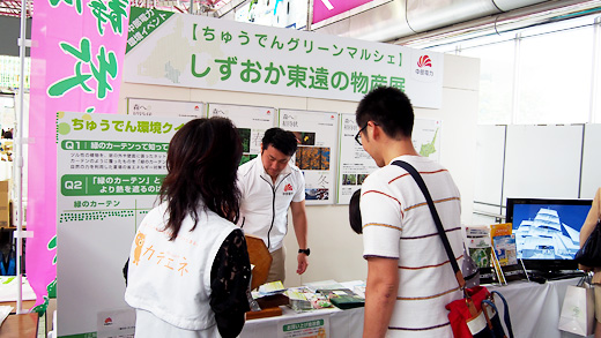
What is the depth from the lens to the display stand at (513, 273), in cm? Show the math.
Opposite edges: (491, 247), (528, 278)
Physical span across the line of sight ≈ 28.0 cm
Apparent span = √((528 - 491)² + (278 - 247)²) = 48 px
Focal length ≈ 440 px
Distance from the camera = focal length · physical span / apparent span = 440 · 28.0 / 48 = 256.7 cm
